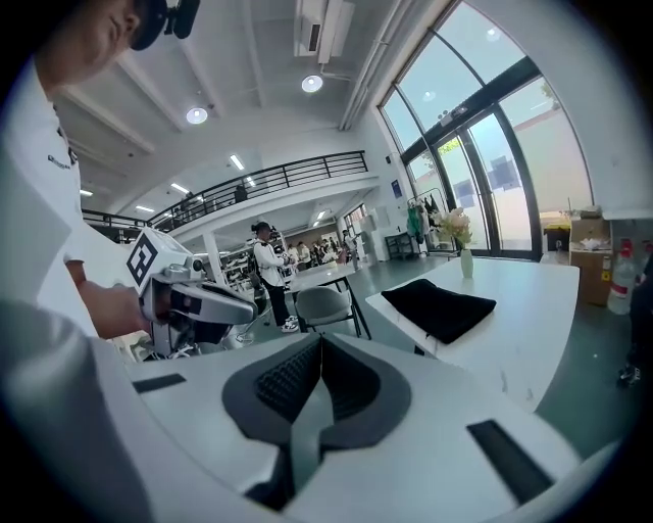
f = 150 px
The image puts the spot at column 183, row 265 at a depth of 0.18 m.
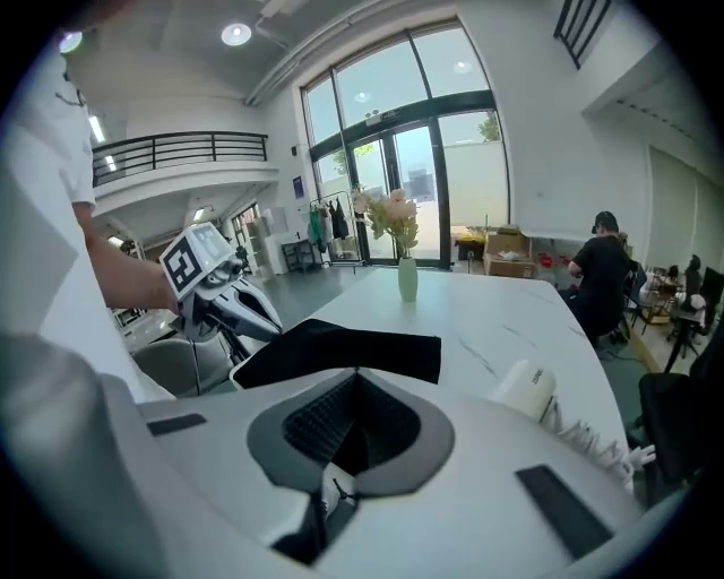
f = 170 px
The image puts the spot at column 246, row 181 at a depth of 3.05 m.
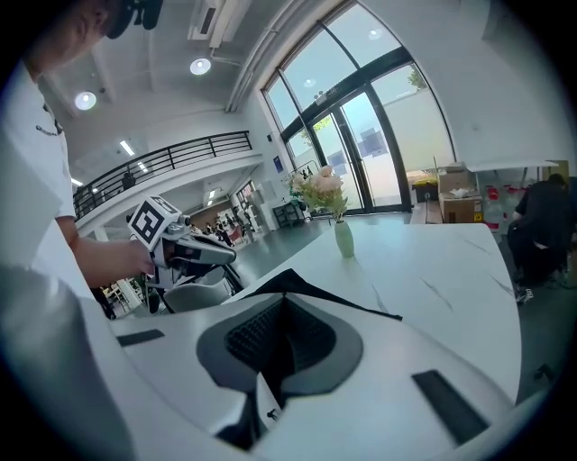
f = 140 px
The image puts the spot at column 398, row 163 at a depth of 1.88 m.
